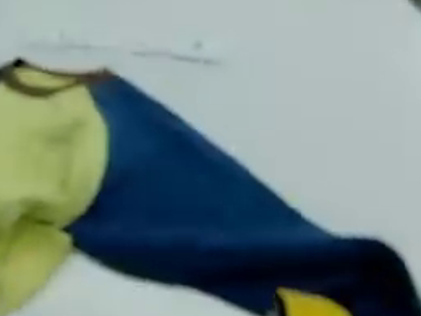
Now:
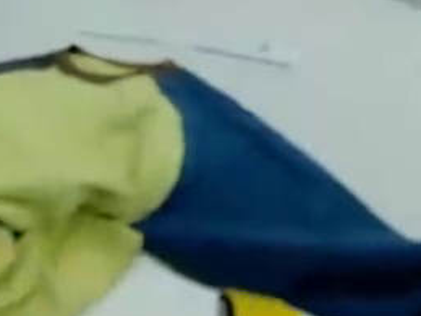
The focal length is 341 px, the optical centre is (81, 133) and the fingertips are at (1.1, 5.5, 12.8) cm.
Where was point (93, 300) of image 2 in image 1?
[32, 292]
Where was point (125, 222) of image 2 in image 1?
[58, 226]
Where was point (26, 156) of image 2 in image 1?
out of view
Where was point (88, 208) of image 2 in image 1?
[28, 217]
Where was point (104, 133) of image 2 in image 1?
[41, 148]
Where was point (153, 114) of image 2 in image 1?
[84, 126]
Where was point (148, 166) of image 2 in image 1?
[76, 176]
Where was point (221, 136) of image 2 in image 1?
[144, 143]
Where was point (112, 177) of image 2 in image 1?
[46, 189]
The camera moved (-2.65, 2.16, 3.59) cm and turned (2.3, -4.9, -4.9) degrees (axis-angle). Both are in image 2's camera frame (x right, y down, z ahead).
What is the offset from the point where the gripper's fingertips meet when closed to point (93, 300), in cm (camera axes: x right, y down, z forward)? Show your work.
In image 1: (32, 292)
Lens distortion: too large to triangulate
Depth by eye: about 15.2 cm
Right of the camera: about 0.6 cm
Down from the camera: about 8.1 cm
Offset = (right, down, depth) - fingertips = (0.6, 8.1, 15.2) - (1.1, 5.5, 12.8) = (-0.5, 2.6, 2.4) cm
Between the fingers? no
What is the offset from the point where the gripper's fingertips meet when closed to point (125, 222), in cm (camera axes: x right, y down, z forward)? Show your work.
In image 1: (58, 226)
Lens distortion: small
Without the rotation = (58, 226) rotated by (-2.3, 4.9, 4.9) degrees = (79, 239)
Parallax in x = 79 - 125 = -46 px
Pixels from centre = 79 - 81 = -2 px
Depth = (focal length * move right - pixels from centre * move ahead) / parallax = (341 * (-2.65) - (-2) * 3.59) / (-46) = (-903.65 - (-7.18)) / (-46) = -896.47 / (-46) = 19.5 cm
Right of the camera = (x - centre x) * depth / focal length = (125 - 81) * 19.5 / 341 = 2.5 cm
Down from the camera = (y - centre y) * depth / focal length = (222 - 133) * 19.5 / 341 = 5.1 cm
Offset = (right, down, depth) - fingertips = (2.5, 5.1, 19.5) - (1.1, 5.5, 12.8) = (1.4, -0.4, 6.7) cm
Between the fingers? no
